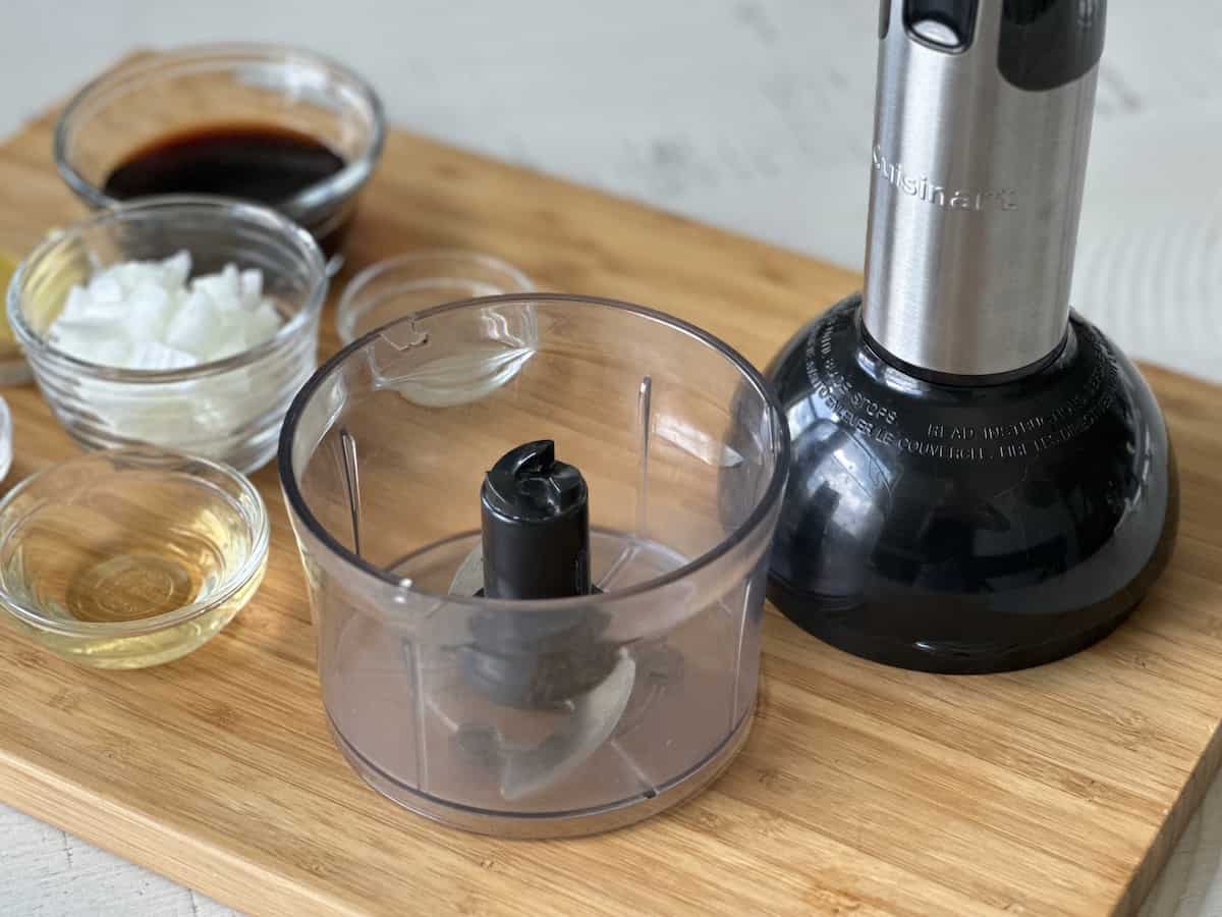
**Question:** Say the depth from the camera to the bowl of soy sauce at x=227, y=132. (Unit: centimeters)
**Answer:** 82.1 cm

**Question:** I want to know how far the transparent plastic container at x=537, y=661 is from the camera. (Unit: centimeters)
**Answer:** 58.9 cm

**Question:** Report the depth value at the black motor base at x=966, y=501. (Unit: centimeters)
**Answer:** 62.1 cm

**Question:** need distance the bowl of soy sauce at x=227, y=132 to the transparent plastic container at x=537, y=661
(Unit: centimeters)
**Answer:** 29.1 cm

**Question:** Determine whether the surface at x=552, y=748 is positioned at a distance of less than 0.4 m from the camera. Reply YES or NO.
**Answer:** NO

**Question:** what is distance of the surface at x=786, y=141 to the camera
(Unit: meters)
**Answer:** 0.949 m

